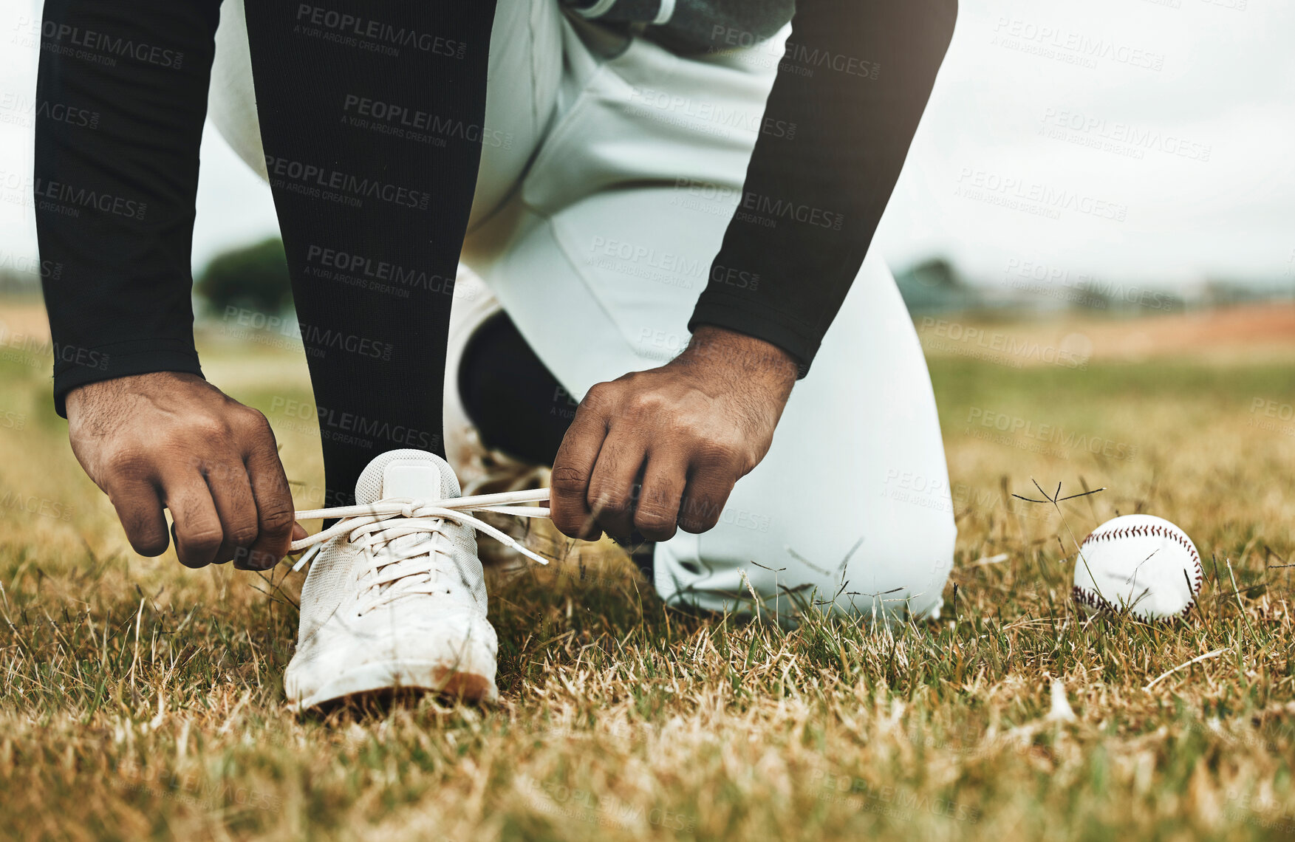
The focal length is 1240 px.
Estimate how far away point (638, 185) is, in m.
0.912
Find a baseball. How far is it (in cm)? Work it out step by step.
Position in the image: (1138, 569)
Endpoints: (1075, 565), (1202, 573)
Apparent span = sqrt((1202 - 1075)^2 + (573 - 565)^2) = 127 px
Actual span ≈ 7.8 cm
Depth = focal length * actual span / apparent span = 1240 * 7.8 / 127 = 76.2 cm
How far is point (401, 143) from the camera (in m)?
0.700
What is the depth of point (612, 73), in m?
0.893
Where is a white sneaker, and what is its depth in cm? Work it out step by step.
Position in the image: (400, 587)
Endpoints: (346, 696), (452, 470)
Apparent span = sqrt((452 - 346)^2 + (696 - 470)^2) = 250 px
Actual span ≈ 13.1 cm
Depth = focal length * actual span / apparent span = 1240 * 13.1 / 250 = 65.0 cm
